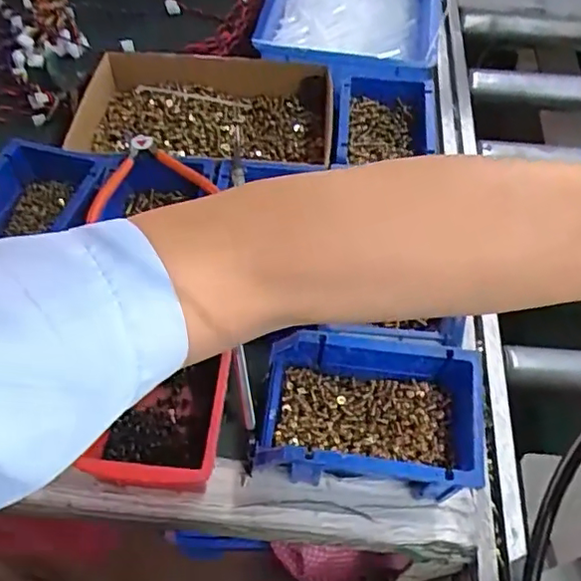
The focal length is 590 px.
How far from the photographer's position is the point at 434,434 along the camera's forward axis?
17.77 inches

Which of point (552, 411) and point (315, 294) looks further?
point (552, 411)

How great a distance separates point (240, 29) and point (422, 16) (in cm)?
23.6

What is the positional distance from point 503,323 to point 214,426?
306 mm

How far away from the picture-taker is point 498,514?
48.6cm

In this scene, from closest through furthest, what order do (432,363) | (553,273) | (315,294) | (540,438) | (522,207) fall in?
(522,207), (553,273), (315,294), (432,363), (540,438)

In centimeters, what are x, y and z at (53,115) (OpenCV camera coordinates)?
(-27.5, -20.2, 68.6)

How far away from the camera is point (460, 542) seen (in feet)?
1.430

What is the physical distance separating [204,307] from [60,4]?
752 mm

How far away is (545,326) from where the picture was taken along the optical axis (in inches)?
22.80

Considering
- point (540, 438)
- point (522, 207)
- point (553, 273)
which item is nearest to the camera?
point (522, 207)

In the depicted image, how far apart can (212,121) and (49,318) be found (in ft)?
1.641

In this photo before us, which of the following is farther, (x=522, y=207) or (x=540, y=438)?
(x=540, y=438)

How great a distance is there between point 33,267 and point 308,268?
0.102 metres

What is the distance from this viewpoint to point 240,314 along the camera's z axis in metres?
0.248

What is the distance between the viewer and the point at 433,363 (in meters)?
0.462

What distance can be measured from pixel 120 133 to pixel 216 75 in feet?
0.423

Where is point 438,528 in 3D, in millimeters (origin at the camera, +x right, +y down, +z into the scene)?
(111, 178, 443)

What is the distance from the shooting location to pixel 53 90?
69.9cm

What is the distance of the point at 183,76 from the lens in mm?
689

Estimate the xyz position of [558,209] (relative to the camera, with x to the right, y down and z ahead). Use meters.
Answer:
(0.088, -0.027, 0.195)

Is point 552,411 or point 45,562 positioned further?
point 45,562

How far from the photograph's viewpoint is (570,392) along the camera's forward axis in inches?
22.50
